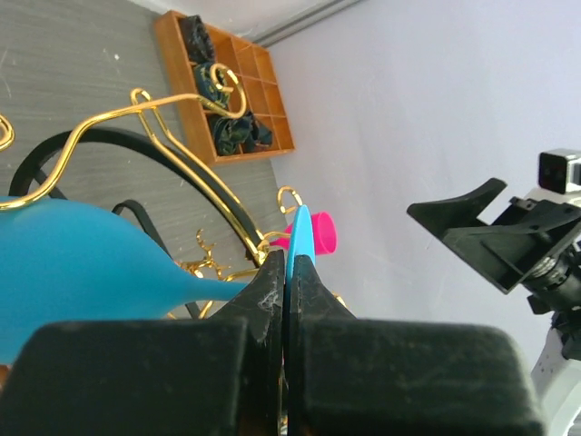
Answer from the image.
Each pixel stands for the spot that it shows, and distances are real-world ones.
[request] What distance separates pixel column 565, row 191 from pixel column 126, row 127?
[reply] 55.6 centimetres
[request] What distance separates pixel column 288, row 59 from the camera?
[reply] 88.7 centimetres
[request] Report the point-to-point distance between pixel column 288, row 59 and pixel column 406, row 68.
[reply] 29.1 centimetres
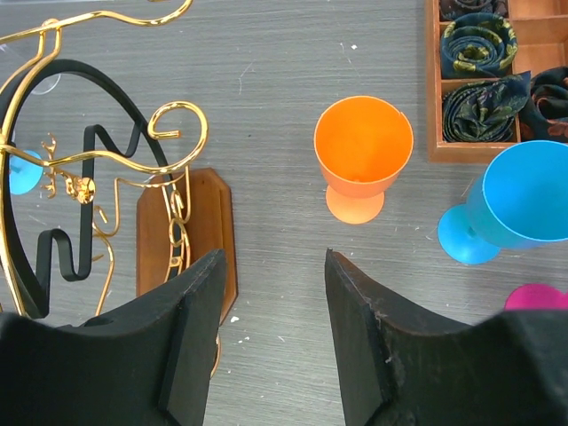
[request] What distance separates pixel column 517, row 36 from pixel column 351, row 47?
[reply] 21.4 centimetres
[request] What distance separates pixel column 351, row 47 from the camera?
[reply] 51.0 centimetres
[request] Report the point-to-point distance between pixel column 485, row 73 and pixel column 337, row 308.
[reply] 41.1 centimetres
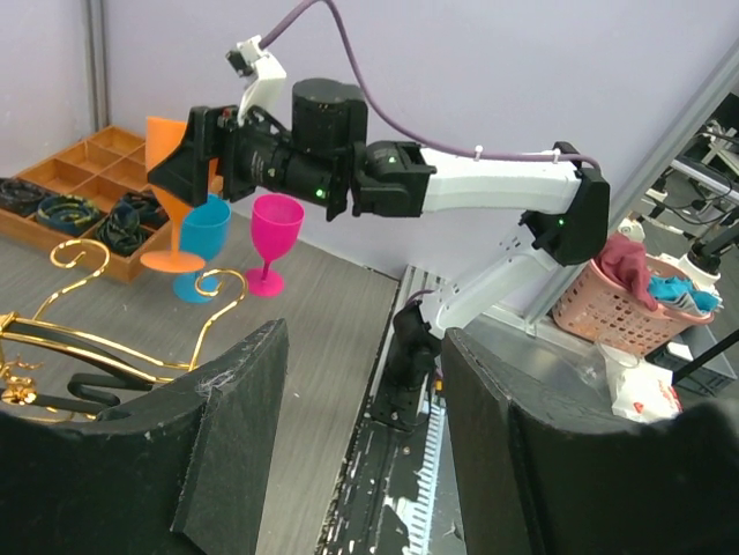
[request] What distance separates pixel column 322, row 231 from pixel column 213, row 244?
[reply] 36.0 centimetres
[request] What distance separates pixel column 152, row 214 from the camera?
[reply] 76.1 centimetres
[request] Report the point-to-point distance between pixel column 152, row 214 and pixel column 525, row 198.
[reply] 60.1 centimetres
